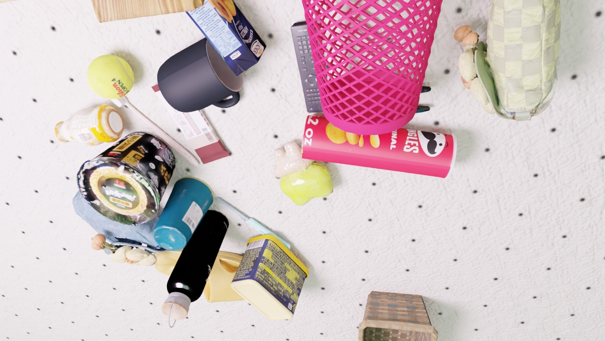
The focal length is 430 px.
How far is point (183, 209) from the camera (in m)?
0.73
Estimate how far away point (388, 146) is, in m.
0.62
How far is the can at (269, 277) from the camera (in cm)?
83.6
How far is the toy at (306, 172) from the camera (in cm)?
72.3
